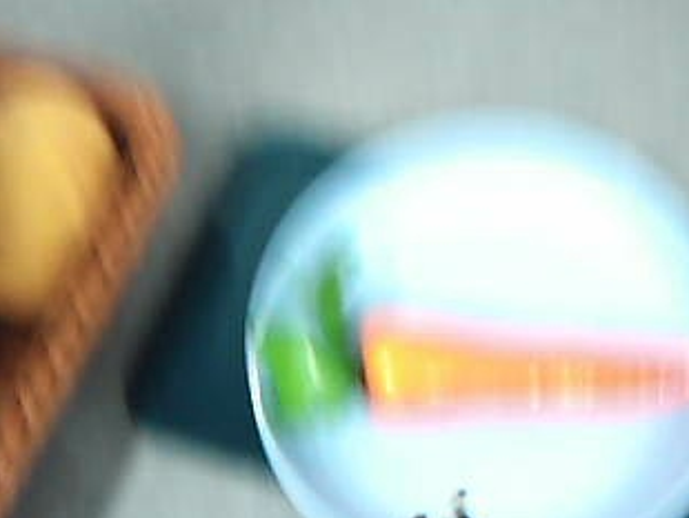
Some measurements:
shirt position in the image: Not found
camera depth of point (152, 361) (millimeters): 449
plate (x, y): (492, 194)
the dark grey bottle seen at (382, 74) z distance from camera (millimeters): Not in view
